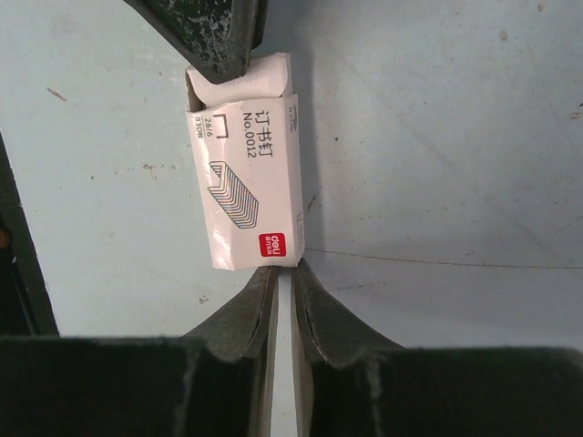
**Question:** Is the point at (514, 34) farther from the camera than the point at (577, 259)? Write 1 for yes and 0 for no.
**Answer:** 0

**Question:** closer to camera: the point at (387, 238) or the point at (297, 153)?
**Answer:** the point at (297, 153)

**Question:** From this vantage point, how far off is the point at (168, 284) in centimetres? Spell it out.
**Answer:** sixteen centimetres

